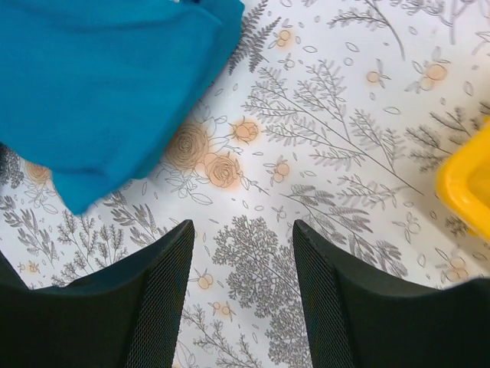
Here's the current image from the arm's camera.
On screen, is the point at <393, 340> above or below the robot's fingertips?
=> In the camera image, the point at <393, 340> is below the robot's fingertips.
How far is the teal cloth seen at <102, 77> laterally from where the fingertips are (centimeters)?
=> It's 9.9 cm left.
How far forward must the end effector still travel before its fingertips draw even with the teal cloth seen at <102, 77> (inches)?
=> Still 4.4 in.
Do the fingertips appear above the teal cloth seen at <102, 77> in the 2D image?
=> No.
